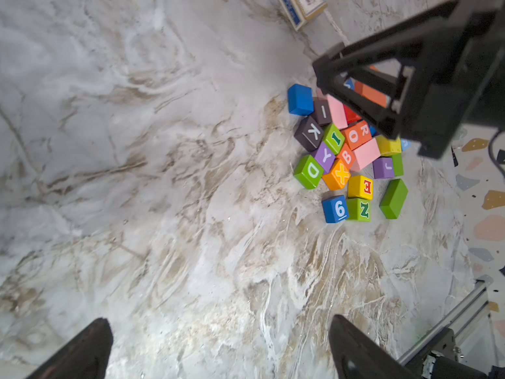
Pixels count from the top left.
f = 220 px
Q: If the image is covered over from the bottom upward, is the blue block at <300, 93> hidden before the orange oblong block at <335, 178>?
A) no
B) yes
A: A)
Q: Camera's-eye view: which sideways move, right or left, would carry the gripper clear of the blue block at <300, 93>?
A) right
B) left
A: B)
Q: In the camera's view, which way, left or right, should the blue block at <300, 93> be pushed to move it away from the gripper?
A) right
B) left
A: A)
